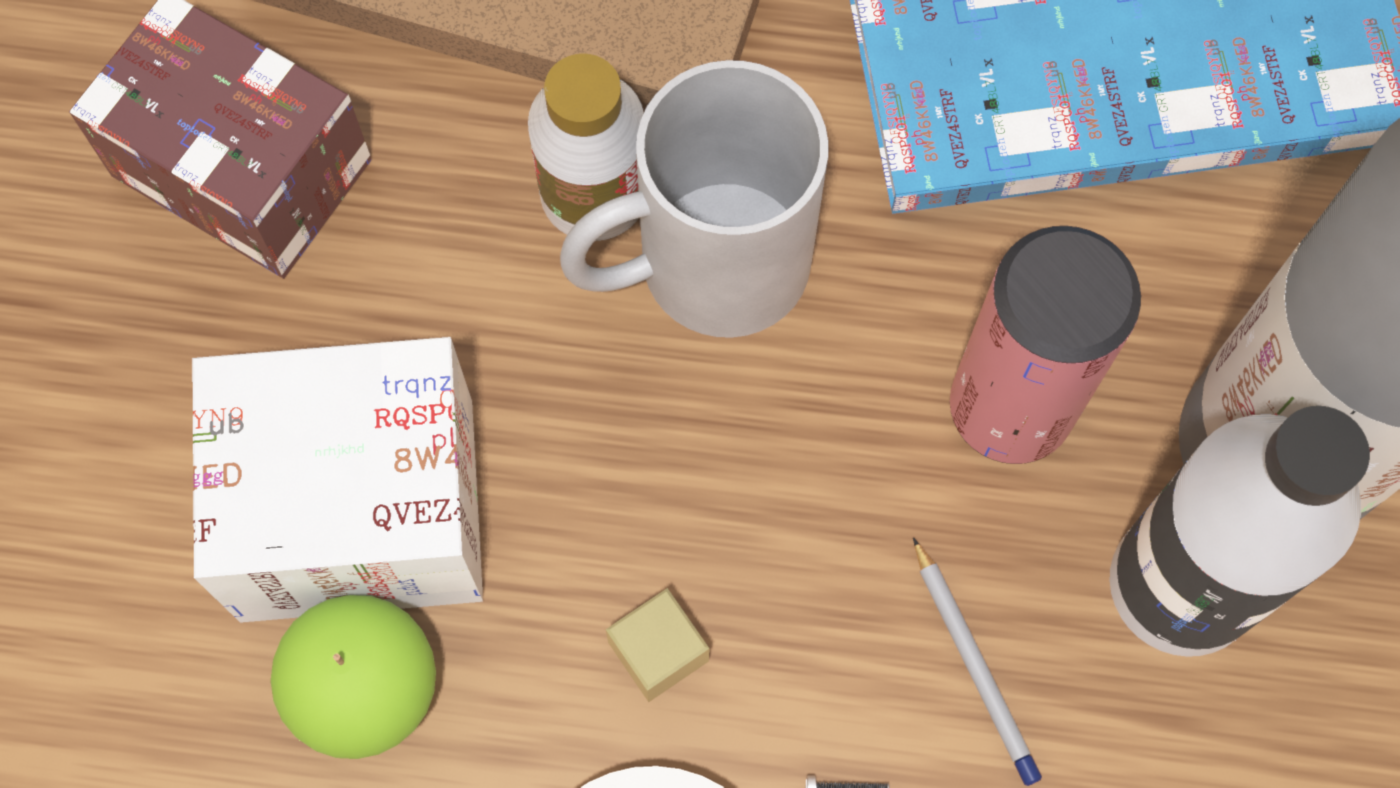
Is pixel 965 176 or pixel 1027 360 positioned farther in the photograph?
pixel 965 176

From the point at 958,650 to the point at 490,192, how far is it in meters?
0.282

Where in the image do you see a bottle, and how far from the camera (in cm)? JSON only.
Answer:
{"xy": [1241, 529], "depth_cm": 66.0}

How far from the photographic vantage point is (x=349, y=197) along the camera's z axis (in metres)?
0.856

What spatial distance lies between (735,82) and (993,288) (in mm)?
138

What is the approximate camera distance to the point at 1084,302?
698 mm

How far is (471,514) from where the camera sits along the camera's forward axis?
0.778 meters

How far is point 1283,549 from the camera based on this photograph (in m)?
0.658

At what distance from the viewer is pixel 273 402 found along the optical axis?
742 mm

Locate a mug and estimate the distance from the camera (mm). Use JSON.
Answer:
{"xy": [722, 176], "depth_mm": 847}

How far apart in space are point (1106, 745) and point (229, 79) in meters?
0.446

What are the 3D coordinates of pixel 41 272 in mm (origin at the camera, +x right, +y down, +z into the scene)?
(-284, -52, 844)

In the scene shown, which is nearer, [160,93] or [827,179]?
[160,93]

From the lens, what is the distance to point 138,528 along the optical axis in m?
0.808

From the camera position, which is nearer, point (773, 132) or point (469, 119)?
point (773, 132)

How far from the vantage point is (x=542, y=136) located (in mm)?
784

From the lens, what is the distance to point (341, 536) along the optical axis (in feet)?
2.379

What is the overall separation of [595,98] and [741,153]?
85 mm

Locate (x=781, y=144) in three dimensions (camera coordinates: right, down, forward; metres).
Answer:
(0.033, -0.102, 0.800)
